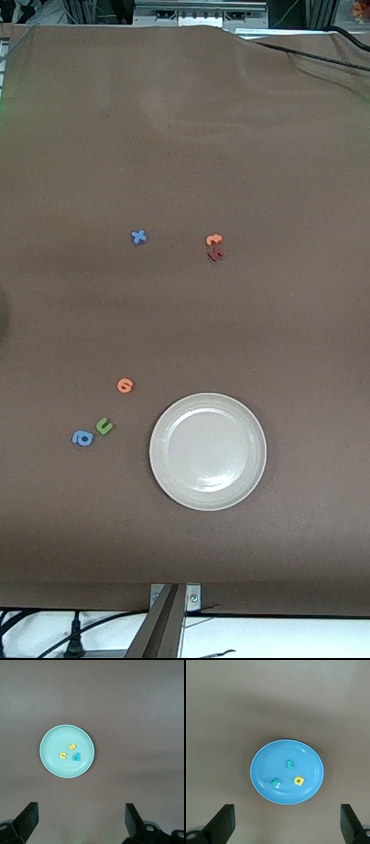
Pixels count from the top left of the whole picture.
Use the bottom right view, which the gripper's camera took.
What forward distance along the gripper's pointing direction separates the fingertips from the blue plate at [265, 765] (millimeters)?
Around 332 mm forward.
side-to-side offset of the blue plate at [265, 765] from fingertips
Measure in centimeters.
It's 8.4 cm left.
